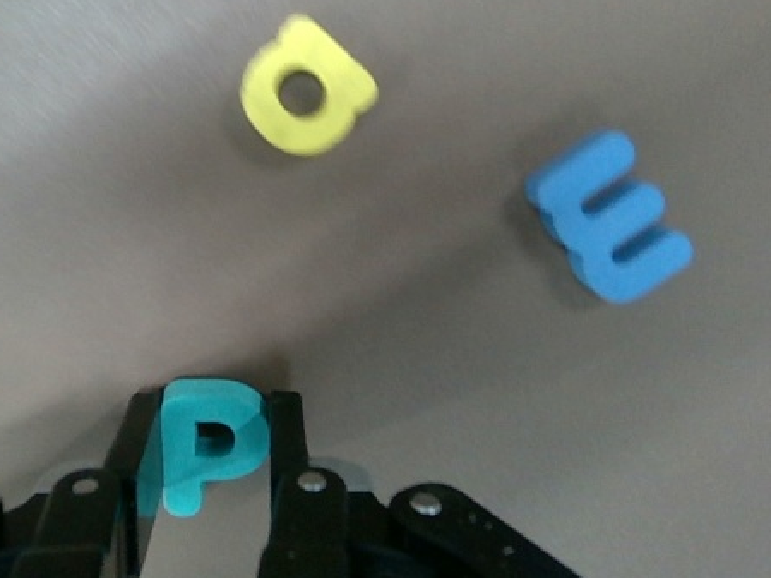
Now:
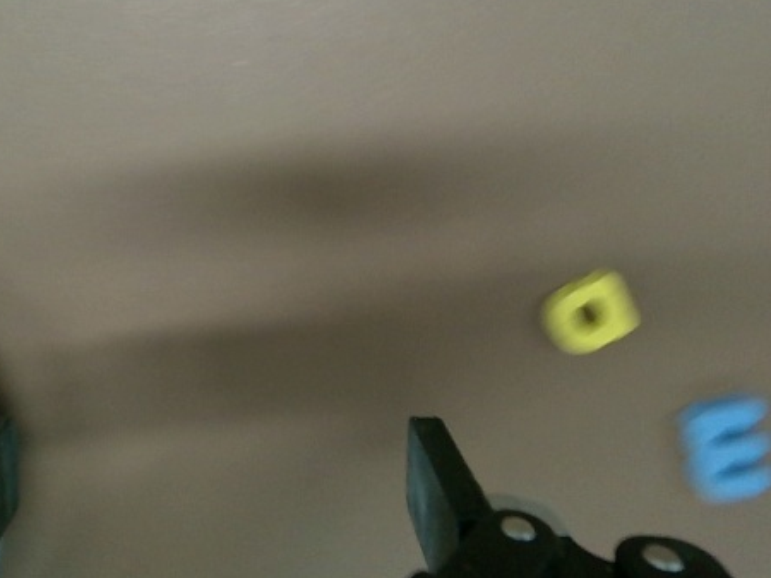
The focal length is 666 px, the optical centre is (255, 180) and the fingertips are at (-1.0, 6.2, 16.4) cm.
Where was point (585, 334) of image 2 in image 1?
[307, 121]
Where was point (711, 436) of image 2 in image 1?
[579, 206]
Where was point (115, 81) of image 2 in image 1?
out of view
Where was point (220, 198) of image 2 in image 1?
out of view
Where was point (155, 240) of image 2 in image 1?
out of view
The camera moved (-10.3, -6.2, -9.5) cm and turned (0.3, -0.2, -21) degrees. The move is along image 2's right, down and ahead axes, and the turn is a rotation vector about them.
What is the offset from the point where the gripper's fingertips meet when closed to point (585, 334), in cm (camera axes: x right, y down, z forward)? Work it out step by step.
In image 1: (307, 121)
Lens distortion: small
Corrected for the turn = (307, 121) rotated by (-0.3, 0.2, 21) degrees = (326, 147)
Parallax in x = 326 - 585 = -259 px
Pixels from centre = 326 - 255 = 71 px
Depth = (focal length × move right - pixels from centre × move ahead) / parallax = (666 × (-10.3) - 71 × (-9.5)) / (-259) = (-6859.8 - (-674.5)) / (-259) = -6185.3 / (-259) = 23.9 cm
Right of the camera = (x - centre x) × depth / focal length = (585 - 255) × 23.9 / 666 = 11.8 cm
Down from the camera = (y - centre y) × depth / focal length = (334 - 180) × 23.9 / 666 = 5.5 cm
From the fingertips = (right, down, depth) - fingertips = (11.8, 5.5, 23.9) - (-1.0, 6.2, 16.4) = (12.8, -0.7, 7.5) cm
Between the fingers? no
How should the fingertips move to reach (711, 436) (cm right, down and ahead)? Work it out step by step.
In image 1: (579, 206)
Lens distortion: small
Corrected for the turn = (579, 206) rotated by (-0.3, 0.2, 21) degrees = (550, 325)
Parallax in x = 550 - 711 = -161 px
Pixels from centre = 550 - 255 = 295 px
Depth = (focal length × move right - pixels from centre × move ahead) / parallax = (666 × (-10.3) - 295 × (-9.5)) / (-161) = (-6859.8 - (-2802.5)) / (-161) = -4057.3 / (-161) = 25.2 cm
Right of the camera ≈ 17.5 cm
Down from the camera ≈ 9.8 cm
From the fingertips = (right, down, depth) - fingertips = (17.5, 9.8, 25.2) - (-1.0, 6.2, 16.4) = (18.5, 3.6, 8.8) cm
Between the fingers? no
